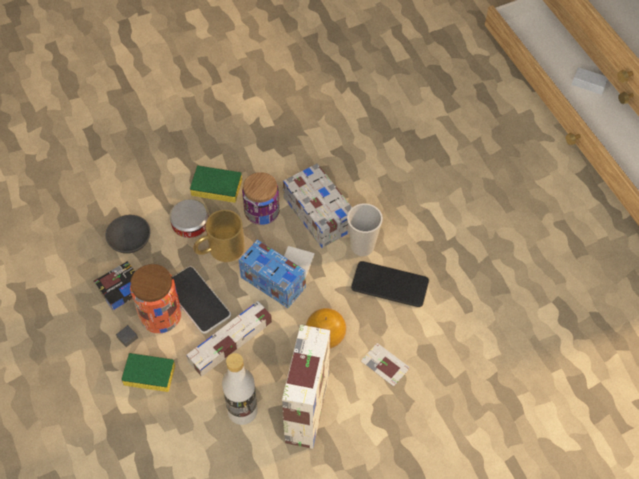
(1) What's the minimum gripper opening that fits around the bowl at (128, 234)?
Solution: 0.1 metres
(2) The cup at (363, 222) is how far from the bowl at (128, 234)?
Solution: 0.5 metres
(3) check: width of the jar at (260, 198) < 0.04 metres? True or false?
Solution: False
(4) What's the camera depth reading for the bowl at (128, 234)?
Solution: 2.1 metres
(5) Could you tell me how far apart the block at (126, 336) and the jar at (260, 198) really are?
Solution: 0.4 metres
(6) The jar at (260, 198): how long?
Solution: 0.1 metres
